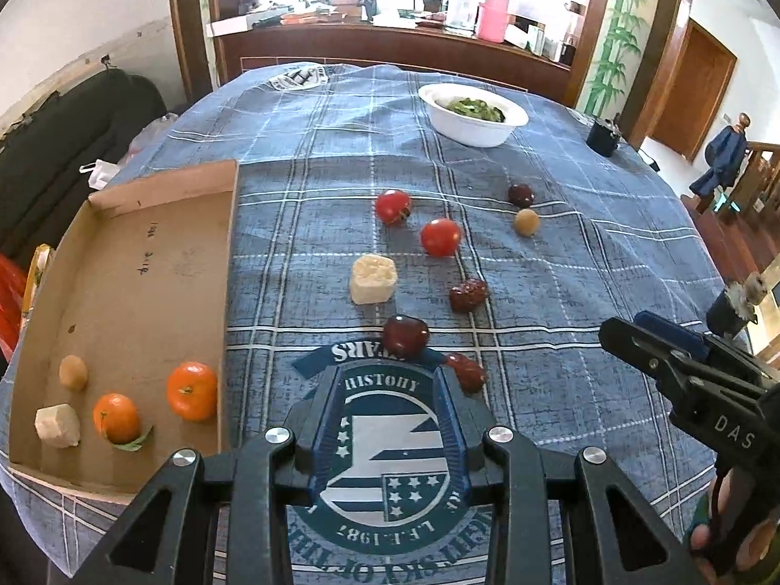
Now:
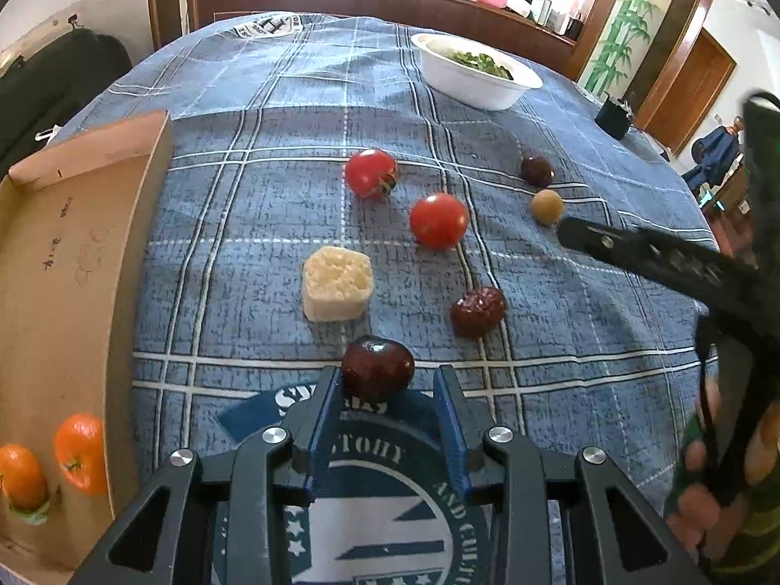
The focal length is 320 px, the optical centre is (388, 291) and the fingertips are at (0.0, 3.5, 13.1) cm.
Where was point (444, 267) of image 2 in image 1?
[445, 268]
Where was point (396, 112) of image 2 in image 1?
[411, 157]
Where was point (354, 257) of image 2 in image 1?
[384, 261]
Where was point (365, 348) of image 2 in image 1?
[395, 323]
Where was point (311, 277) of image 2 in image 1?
[357, 274]
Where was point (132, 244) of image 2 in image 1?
[229, 255]
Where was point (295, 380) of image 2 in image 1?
[345, 338]
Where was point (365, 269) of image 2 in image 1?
[391, 268]
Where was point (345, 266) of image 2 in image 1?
[378, 266]
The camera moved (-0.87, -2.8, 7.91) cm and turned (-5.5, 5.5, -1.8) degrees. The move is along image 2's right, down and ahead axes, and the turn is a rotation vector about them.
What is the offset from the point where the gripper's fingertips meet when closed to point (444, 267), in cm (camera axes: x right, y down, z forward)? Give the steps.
In image 1: (445, 268)
Lens distortion: small
With the camera's turn undone = (445, 268) rotated by (5.5, -5.5, 1.8) degrees = (415, 239)
Parallax in x = 415 - 444 = -29 px
Pixels from centre = 415 - 388 = 27 px
Depth = (focal length * move right - pixels from centre * move ahead) / parallax = (320 * (-0.87) - 27 * 7.91) / (-29) = (-278.4 - 213.57) / (-29) = -491.97 / (-29) = 17.0 cm
Right of the camera = (x - centre x) * depth / focal length = (444 - 388) * 17.0 / 320 = 3.0 cm
Down from the camera = (y - centre y) * depth / focal length = (267 - 291) * 17.0 / 320 = -1.3 cm
From the fingertips = (right, down, depth) - fingertips = (3.0, -1.3, 17.0) - (0.0, 3.5, 13.1) = (3.0, -4.8, 3.9) cm
Is that point where the fingertips would close? no
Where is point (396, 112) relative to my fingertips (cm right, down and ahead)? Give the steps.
In image 1: (411, 157)
Lens distortion: too large to triangulate
Depth by eye ~ 24.2 cm
Right of the camera ~ 0.8 cm
Down from the camera ~ -15.3 cm
From the fingertips = (right, down, depth) - fingertips = (0.8, -15.3, 24.2) - (0.0, 3.5, 13.1) = (0.8, -18.8, 11.1) cm
Is that point where the fingertips would close? no
